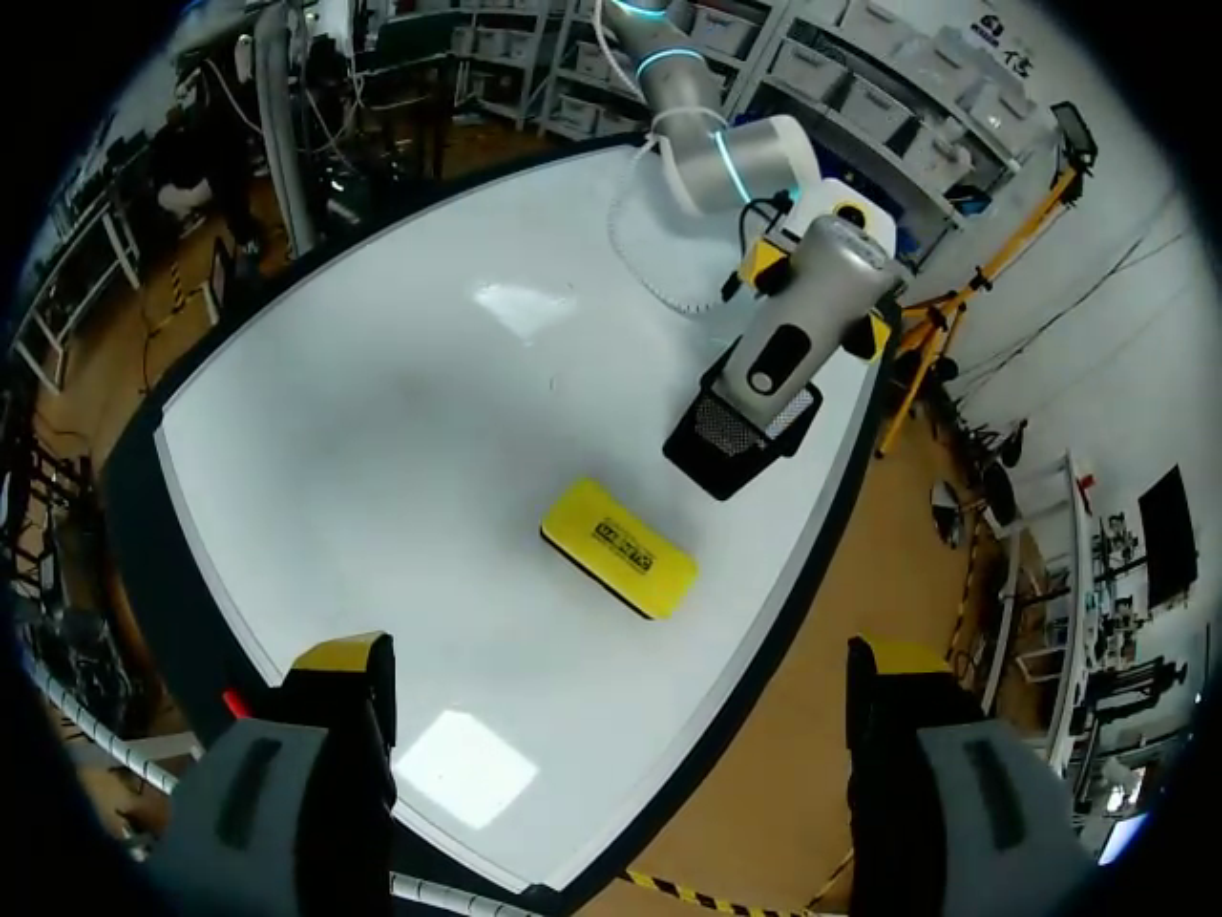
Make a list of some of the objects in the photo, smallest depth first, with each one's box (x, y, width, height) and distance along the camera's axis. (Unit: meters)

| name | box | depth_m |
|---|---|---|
| yellow whiteboard eraser | [540, 480, 157, 139] | 0.270 |
| white desk | [157, 147, 719, 743] | 0.277 |
| yellow tripod | [874, 103, 224, 355] | 1.191 |
| white storage bin | [596, 109, 47, 27] | 1.674 |

